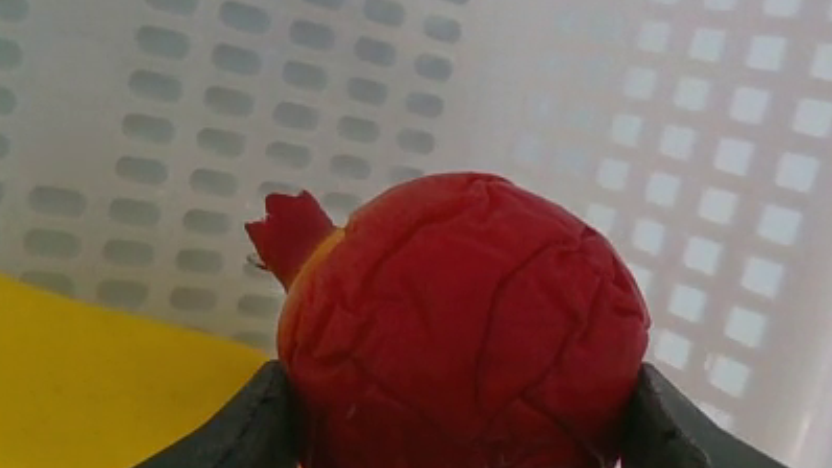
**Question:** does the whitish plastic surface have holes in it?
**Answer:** yes, it has rows of holes all over it.

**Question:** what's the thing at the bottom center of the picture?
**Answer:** it's a red pomegranate, or something made to look like one.

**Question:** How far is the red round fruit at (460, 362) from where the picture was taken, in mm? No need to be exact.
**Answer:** 119 millimeters

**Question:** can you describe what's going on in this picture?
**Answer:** a dark gripper is holding a red, wrinkled pomegranate with its crown poking out to the upper left. behind it is a whitish plastic basket with rows of holes. there's also a flat yellow area in the lower left corner.

